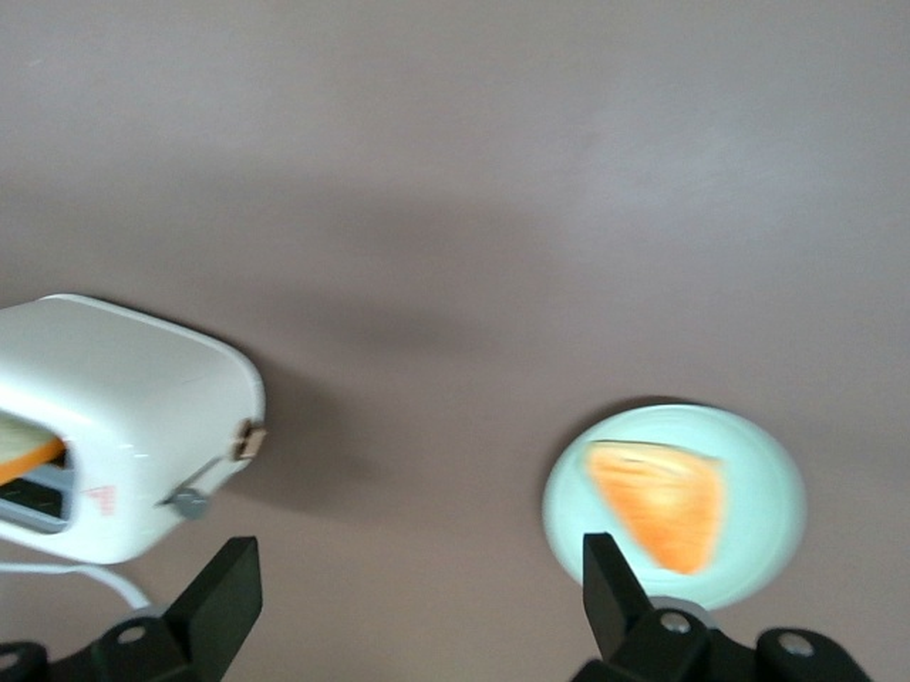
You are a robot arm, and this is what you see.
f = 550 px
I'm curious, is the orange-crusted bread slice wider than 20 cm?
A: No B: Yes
A: No
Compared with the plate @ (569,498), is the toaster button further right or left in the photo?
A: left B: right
A: left
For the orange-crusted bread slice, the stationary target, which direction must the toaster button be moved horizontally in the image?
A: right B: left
A: right
